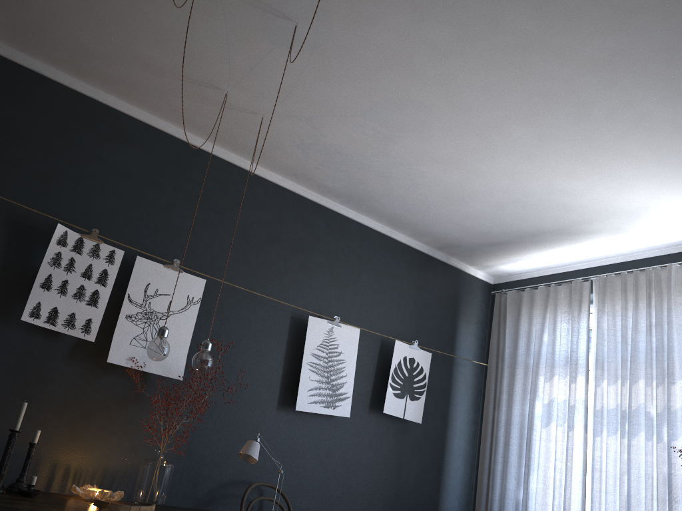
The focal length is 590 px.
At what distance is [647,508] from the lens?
3.67 meters

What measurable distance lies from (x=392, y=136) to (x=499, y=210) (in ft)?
3.75

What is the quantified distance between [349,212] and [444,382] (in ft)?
5.45

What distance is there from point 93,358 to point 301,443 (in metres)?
1.52

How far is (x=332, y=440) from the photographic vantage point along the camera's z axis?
4.24 metres

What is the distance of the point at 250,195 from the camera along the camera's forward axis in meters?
4.16

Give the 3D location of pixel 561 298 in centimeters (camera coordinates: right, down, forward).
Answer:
(177, 27, 473)

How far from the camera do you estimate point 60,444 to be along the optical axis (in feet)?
10.5

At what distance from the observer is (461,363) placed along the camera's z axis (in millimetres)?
5174

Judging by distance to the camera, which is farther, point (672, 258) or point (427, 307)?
point (427, 307)

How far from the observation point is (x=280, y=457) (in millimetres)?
3973

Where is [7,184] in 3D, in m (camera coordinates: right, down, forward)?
(-1.84, -0.44, 3.25)

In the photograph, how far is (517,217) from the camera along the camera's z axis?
4.30 m

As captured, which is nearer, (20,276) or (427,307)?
(20,276)

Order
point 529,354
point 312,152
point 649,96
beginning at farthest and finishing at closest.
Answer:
point 529,354 > point 312,152 > point 649,96

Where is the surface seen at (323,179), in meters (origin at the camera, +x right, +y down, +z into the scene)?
(-0.13, -0.61, 4.25)

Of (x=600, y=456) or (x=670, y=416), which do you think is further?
(x=600, y=456)

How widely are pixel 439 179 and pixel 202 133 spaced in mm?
1599

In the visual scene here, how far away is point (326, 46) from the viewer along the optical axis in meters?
2.89

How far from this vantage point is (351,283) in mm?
4587

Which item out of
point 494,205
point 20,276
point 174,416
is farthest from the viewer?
point 494,205

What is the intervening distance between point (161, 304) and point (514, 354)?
2919 millimetres

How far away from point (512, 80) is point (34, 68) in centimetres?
268
